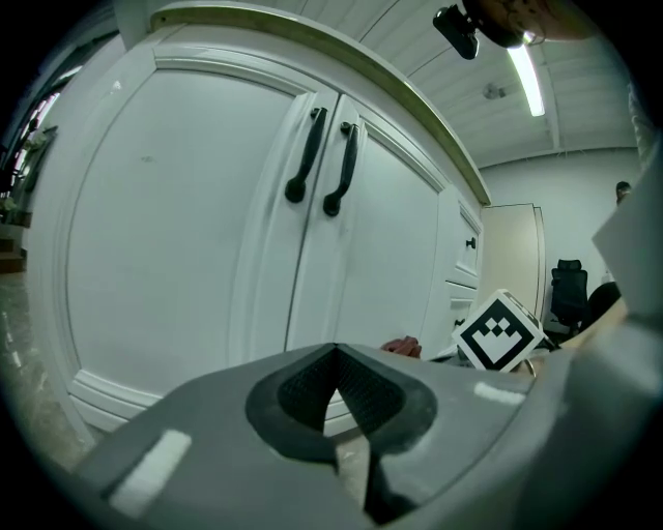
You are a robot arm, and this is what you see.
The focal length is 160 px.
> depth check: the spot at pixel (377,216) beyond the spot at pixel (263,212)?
yes
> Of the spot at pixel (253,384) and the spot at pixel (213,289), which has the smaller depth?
the spot at pixel (253,384)
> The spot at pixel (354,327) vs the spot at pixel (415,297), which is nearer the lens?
the spot at pixel (354,327)
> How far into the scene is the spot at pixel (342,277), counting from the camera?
162 mm
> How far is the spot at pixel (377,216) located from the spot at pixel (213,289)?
188 mm
